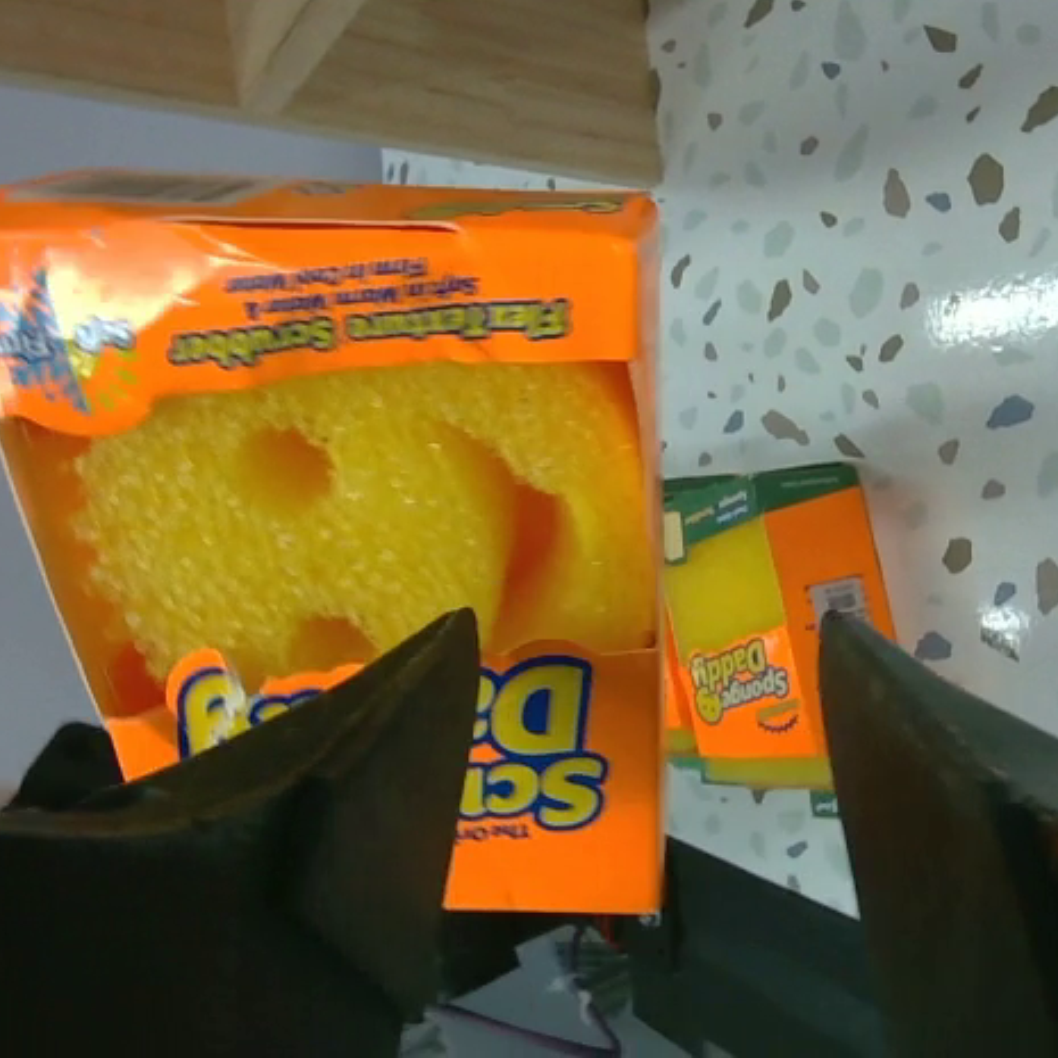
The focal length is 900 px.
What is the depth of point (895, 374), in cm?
37.6
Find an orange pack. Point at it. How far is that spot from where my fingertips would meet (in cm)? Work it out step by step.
Where the fingertips would meet: pixel (646, 633), depth ≈ 14.9 cm
Orange pack: pixel (306, 419), depth ≈ 13.9 cm
Ahead = object depth − fingertip depth = 13.9 − 14.9 = -1.0 cm
Right of the fingertips ≈ -5.3 cm
Down from the fingertips ≈ -3.4 cm
Distance = √(ahead² + right² + down²) = √((-1.0)² + (-5.3)² + (-3.4)²) = 6.4 cm
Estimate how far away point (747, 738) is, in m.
0.37
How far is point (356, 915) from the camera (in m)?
0.09
